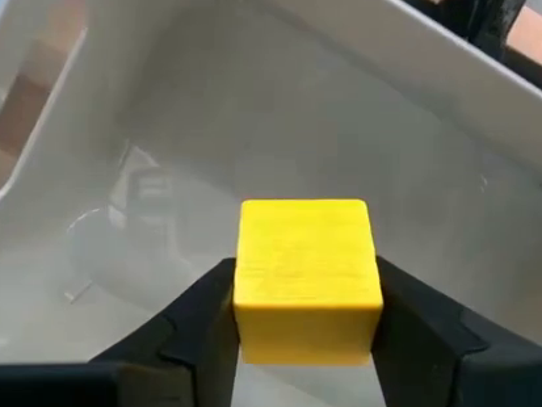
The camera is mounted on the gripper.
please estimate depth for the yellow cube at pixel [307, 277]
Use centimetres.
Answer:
8.8
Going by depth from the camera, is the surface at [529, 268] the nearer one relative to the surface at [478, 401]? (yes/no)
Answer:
No
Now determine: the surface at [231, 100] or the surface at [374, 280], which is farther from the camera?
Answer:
surface at [231, 100]
